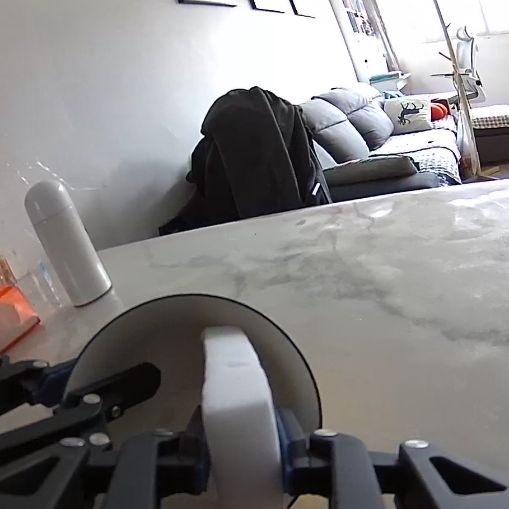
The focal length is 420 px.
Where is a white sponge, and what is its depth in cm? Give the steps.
Position in the image: (236, 395)
Edges: (205, 433), (275, 423)
Size in the image = √((275 − 205)² + (433 − 423)²) = 71 px
Physical size ≈ 1.7 cm
Depth = focal length × physical size ÷ size in the image = 420 × 1.7 ÷ 71 = 10.1 cm
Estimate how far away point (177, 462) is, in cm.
9.0
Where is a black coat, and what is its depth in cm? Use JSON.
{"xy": [255, 163], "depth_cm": 109.3}
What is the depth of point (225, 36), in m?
1.694
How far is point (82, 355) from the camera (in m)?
0.190
